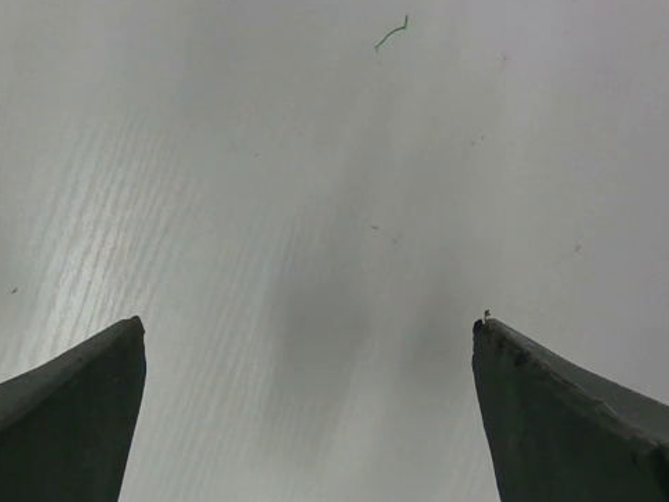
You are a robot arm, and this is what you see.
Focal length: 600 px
Question: Does the spot at pixel 381,20 fall at a range of less than 30 cm from the camera? Return a boolean.
Answer: True

Question: Does the spot at pixel 598,333 fall at a range of less than 40 cm from the camera? Return a boolean.
Answer: True

Question: Does the spot at pixel 60,191 fall at a range of less than 40 cm from the camera? Return a boolean.
Answer: True

